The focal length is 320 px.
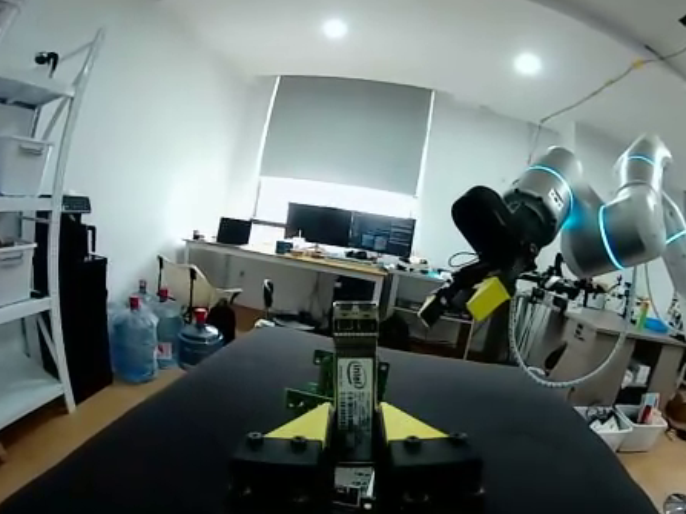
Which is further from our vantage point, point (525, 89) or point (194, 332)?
point (525, 89)

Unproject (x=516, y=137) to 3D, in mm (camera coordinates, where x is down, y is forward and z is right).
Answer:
(-1264, 2804, 1747)

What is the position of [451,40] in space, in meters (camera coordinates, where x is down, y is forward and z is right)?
(-1.652, 1.933, 0.790)

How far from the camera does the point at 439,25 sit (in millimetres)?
1786

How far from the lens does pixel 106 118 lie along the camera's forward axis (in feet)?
4.950

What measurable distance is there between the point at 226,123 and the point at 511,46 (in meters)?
2.644

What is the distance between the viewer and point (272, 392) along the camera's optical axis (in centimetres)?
44.4

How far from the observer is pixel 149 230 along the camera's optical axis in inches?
84.78

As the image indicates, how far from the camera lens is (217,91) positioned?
8.544 ft

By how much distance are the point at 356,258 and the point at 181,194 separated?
1665 mm

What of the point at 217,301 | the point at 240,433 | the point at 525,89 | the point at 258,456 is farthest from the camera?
the point at 525,89

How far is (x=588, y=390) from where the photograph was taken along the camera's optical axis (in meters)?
1.423

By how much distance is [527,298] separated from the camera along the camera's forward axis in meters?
2.346

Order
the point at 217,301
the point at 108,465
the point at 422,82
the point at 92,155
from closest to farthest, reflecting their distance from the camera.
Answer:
the point at 108,465, the point at 92,155, the point at 217,301, the point at 422,82

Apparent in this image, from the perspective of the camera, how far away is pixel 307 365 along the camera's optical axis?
56.2 centimetres

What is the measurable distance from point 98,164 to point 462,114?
314.4 cm

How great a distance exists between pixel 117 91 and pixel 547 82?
3203 millimetres

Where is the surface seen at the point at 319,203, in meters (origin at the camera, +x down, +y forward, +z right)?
(-0.530, 3.151, -0.227)

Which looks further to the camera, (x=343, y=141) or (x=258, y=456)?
(x=343, y=141)

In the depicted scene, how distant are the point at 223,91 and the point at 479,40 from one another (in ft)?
7.581

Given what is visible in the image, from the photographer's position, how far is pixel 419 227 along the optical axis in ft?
9.812

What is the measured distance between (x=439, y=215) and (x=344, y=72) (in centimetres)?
171.6

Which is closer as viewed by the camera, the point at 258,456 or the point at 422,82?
the point at 258,456
